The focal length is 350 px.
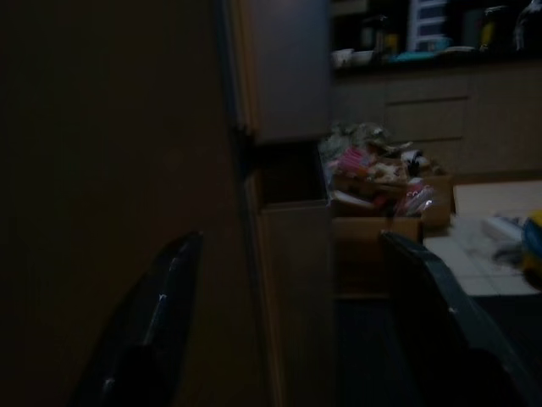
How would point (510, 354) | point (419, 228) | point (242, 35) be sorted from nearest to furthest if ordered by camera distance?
point (510, 354) → point (242, 35) → point (419, 228)

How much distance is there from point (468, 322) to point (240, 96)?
0.547 feet

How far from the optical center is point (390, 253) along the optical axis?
105 mm

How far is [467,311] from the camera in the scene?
70mm

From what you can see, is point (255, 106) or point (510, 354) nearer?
point (510, 354)

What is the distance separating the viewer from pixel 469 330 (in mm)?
66

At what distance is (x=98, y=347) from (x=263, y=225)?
166mm

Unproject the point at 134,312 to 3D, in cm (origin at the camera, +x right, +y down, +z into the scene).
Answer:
(-2.9, 2.3, 7.1)

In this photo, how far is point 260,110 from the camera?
0.673 ft

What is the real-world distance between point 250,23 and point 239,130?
0.191ft

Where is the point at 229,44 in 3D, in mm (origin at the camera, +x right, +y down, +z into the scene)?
(-24, -87, 188)

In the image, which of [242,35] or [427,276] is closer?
[427,276]

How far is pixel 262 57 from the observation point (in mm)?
193

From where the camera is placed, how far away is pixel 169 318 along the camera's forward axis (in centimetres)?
7.5

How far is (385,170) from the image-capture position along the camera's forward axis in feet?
4.45

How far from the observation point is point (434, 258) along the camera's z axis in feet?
0.28

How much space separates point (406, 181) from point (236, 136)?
1200mm

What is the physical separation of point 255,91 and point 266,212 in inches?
2.99

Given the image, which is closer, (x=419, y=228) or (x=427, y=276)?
(x=427, y=276)

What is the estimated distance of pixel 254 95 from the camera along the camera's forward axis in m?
0.20

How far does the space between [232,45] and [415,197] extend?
1.23 meters

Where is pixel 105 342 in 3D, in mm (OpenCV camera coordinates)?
(-33, 27, 67)

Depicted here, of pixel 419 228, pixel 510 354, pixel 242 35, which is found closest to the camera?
pixel 510 354
